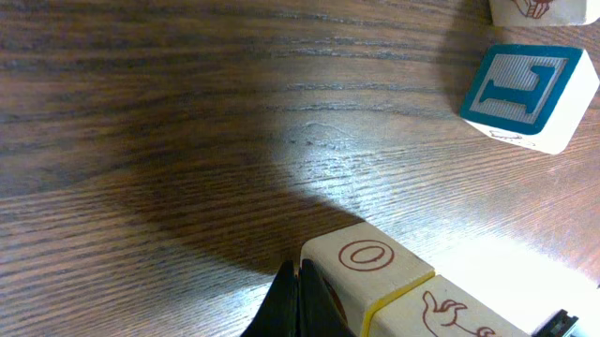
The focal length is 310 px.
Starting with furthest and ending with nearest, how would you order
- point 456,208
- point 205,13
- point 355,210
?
point 456,208 → point 355,210 → point 205,13

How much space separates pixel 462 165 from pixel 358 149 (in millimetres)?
70

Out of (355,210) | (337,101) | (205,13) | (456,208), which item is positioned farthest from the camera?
(456,208)

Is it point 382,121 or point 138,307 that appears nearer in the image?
point 138,307

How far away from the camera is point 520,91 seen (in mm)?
106

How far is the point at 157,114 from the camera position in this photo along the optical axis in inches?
2.50

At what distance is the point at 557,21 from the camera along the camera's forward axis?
3.80 inches

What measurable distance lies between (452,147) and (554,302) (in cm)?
43.8

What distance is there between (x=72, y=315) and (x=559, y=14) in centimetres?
15.8

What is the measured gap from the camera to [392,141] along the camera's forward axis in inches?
4.24

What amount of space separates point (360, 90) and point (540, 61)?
67 mm

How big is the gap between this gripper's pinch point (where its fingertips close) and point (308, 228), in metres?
0.01

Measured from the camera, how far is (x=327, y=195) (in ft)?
0.33

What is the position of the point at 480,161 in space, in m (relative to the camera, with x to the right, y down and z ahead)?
(0.088, -0.004, 0.149)

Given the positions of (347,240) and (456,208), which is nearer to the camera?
(347,240)

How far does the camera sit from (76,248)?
2.53 inches

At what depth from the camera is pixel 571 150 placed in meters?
0.22

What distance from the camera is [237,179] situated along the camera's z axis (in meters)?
0.08

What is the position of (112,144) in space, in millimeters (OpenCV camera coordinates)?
(-38, -5, 61)

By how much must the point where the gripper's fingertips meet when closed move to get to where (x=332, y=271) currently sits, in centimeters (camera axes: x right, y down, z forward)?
(1.0, -0.3, -0.6)

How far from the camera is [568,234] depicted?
309 millimetres

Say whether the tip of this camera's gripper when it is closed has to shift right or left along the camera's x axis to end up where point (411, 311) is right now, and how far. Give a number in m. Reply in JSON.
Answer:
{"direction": "right", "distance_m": 0.030}

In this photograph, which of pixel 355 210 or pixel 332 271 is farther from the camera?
pixel 355 210

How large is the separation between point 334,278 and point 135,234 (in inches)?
2.12

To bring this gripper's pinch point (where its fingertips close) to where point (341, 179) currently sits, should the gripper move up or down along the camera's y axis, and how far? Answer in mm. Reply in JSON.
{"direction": "up", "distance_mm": 30}

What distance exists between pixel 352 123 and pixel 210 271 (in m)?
0.06

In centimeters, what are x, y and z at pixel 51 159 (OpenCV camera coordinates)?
(-4.7, -0.2, 5.7)
